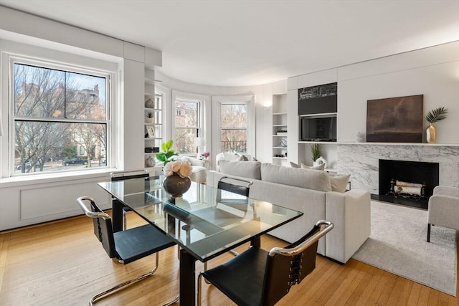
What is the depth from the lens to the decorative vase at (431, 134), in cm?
396.5
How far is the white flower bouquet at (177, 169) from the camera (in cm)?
191.4
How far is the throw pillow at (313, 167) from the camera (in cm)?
295.1
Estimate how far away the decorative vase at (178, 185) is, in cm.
190.4
